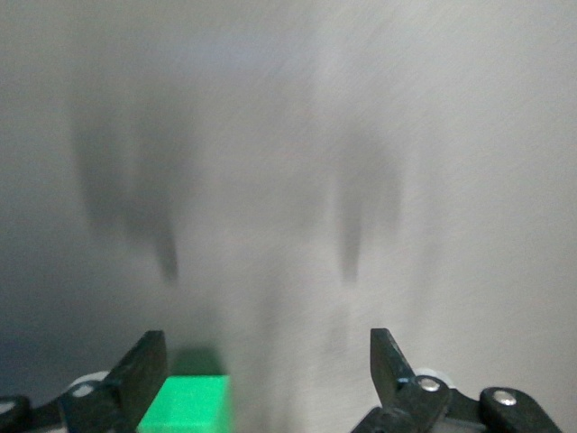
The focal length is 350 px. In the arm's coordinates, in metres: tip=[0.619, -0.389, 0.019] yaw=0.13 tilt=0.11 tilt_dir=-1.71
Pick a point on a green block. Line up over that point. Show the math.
Green block: at (191, 403)
Where the gripper would land: (273, 327)
Gap right in the picture ≈ -0.040 m
Gap up in the picture ≈ -0.031 m
Picture right, in the arm's axes = (cos(yaw), sin(yaw)) = (cos(0.13), sin(0.13)) = (0.992, 0.130)
Picture up, in the arm's axes = (-sin(yaw), cos(yaw)) = (-0.130, 0.992)
Move = gap right × picture right + gap up × picture up = -0.040 × (0.992, 0.130) + (-0.031) × (-0.130, 0.992) = (-0.036, -0.036) m
Target = tip + move = (0.619, -0.389) + (-0.036, -0.036) = (0.583, -0.425) m
Distance to move = √((-0.036)² + (-0.036)²) = 0.051 m
Lined up before the move (within 0.02 m)? 0.051 ≥ 0.02, so no
